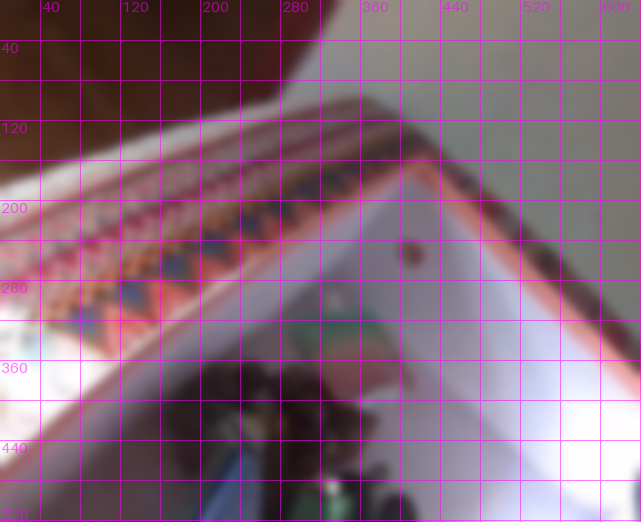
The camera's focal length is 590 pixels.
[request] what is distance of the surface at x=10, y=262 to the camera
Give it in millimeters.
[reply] Roughly 330 mm
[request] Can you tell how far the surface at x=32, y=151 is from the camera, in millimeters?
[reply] Roughly 996 mm
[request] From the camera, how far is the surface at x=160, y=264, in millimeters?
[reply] Roughly 385 mm
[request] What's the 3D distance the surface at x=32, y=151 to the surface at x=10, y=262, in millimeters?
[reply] Roughly 779 mm
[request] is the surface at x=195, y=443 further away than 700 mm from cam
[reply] No
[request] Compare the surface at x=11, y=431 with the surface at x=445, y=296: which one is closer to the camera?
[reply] The surface at x=11, y=431
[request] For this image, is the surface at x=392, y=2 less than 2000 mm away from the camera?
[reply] Yes
